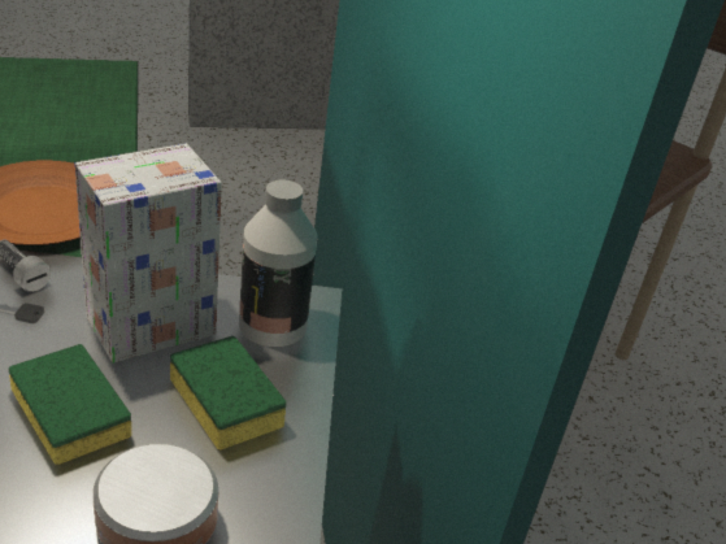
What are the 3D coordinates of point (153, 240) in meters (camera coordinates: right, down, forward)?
(-0.163, -0.024, 0.706)

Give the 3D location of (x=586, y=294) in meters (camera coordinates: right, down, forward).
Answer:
(0.135, 0.014, 0.562)

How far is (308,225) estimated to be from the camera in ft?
2.484

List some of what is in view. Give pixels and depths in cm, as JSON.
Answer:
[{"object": "bolt", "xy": [25, 268], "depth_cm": 79.8}, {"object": "box", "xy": [150, 248], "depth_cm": 70.8}]

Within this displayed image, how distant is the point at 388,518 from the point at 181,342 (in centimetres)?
37.6

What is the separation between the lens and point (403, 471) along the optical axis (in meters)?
0.965

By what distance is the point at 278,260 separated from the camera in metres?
0.744

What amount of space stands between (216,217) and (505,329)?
24.3 centimetres

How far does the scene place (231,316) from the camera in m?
0.824

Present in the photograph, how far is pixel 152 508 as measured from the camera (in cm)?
59.3

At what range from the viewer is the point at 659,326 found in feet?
6.558

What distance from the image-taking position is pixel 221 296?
84.6 centimetres

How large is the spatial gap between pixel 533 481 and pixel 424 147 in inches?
14.08

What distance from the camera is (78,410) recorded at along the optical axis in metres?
0.670
